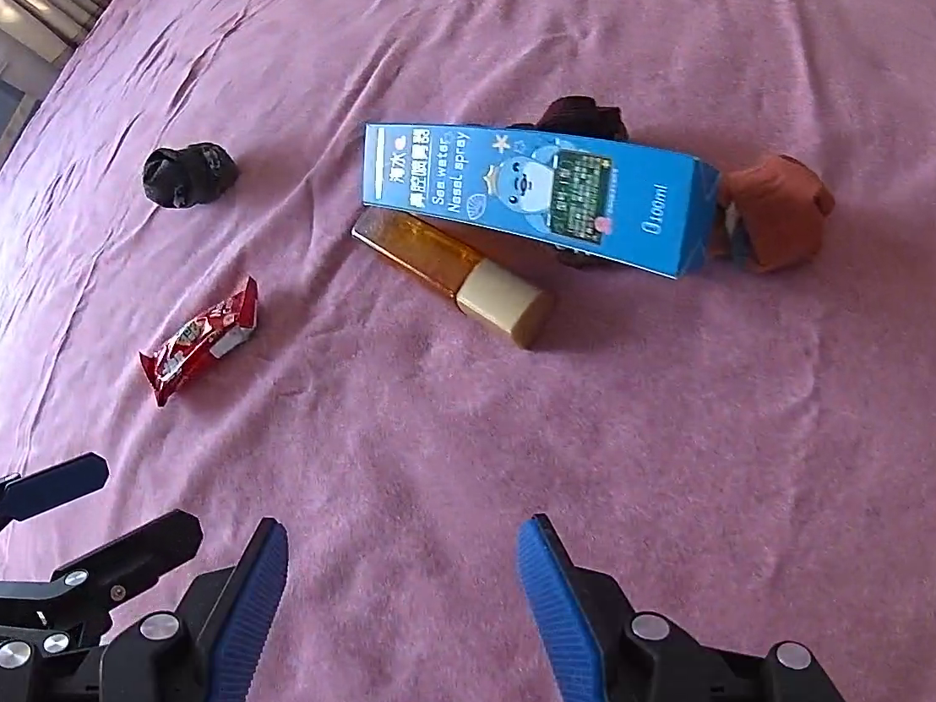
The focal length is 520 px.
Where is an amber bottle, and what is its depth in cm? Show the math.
Pixel: (453, 276)
Endpoints: (438, 292), (467, 245)
Size in pixels = √((467 − 438)² + (292 − 245)²) = 55 px
Physical size ≈ 2.8 cm
Distance = focal length × physical size ÷ size in pixels = 520 × 2.8 ÷ 55 = 26.5 cm
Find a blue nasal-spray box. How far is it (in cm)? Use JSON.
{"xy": [537, 193], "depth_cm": 19.5}
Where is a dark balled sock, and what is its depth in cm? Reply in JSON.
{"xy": [190, 173], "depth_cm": 35.9}
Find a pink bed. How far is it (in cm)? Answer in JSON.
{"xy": [698, 464], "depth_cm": 19.7}
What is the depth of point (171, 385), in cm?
33.7
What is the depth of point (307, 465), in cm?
28.8
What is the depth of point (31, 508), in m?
0.18
